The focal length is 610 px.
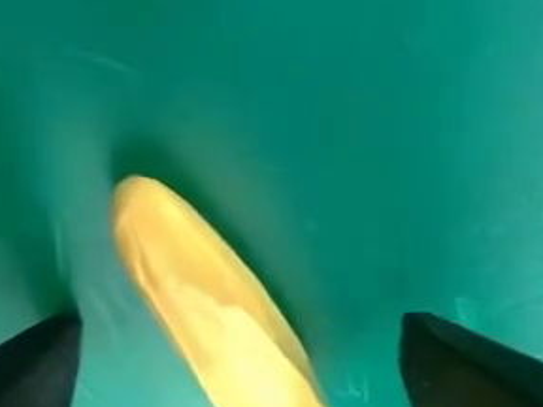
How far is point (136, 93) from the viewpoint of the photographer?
0.275ft

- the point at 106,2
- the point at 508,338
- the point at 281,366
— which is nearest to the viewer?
the point at 106,2

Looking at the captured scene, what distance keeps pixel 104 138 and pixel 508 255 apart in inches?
2.86

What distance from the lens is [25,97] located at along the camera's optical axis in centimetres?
8.1

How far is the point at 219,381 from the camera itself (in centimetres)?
9.8

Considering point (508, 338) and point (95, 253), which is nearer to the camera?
point (95, 253)

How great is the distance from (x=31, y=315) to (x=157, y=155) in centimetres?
3.6

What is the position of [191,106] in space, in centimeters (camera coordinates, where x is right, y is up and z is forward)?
(-1.2, 1.4, 8.7)

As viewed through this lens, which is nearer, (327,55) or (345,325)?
(327,55)

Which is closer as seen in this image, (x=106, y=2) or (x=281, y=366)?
(x=106, y=2)

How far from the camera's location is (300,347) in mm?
105

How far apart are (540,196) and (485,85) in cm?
2.4

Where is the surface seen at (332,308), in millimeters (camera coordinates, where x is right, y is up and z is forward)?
(10, -19, 111)

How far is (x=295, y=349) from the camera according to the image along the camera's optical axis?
0.338 feet

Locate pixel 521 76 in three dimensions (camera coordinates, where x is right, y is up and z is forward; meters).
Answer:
(0.036, 0.018, 0.096)

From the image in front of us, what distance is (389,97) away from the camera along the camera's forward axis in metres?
0.093

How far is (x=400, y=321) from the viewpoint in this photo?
0.116 metres

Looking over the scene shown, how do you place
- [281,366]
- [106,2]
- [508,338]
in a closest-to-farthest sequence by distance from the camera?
[106,2] → [281,366] → [508,338]

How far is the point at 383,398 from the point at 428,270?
32mm

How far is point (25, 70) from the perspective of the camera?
7.9 cm

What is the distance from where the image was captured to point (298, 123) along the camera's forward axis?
3.61 inches

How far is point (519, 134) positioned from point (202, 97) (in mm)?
50

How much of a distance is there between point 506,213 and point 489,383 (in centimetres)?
3.3
